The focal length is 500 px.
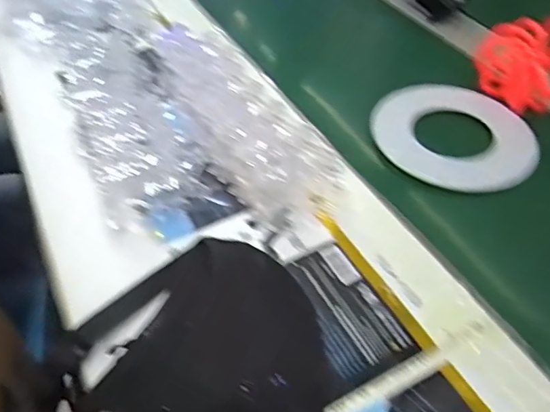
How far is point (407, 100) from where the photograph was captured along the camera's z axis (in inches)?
26.74

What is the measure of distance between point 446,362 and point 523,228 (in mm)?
430

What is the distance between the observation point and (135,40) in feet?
2.53

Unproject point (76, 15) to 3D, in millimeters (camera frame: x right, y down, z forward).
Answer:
(-306, -294, 765)

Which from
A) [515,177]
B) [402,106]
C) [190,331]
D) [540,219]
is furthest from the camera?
[540,219]

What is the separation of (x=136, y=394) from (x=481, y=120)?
0.53 meters

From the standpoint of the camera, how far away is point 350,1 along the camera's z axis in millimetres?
993

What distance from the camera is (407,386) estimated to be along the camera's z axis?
0.41m

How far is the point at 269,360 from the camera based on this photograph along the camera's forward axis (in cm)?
39.5

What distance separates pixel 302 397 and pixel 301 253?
0.500 feet

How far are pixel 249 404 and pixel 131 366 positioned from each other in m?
0.10

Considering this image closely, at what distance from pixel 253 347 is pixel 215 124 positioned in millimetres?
255

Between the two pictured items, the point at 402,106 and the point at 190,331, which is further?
the point at 402,106

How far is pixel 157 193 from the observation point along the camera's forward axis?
52.4cm

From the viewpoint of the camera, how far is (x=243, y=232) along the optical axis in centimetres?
51.6

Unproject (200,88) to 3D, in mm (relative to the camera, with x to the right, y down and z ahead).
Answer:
(-83, -131, 554)

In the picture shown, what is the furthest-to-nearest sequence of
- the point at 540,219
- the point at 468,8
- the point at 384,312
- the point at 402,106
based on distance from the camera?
the point at 468,8, the point at 540,219, the point at 402,106, the point at 384,312

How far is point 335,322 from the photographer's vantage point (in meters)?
0.45

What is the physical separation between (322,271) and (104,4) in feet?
1.85

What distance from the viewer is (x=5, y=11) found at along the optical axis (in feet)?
2.51

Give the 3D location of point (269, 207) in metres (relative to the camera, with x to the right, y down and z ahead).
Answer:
(-0.006, 0.002, 0.525)

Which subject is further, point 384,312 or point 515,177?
point 515,177

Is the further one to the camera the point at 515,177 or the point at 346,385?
the point at 515,177
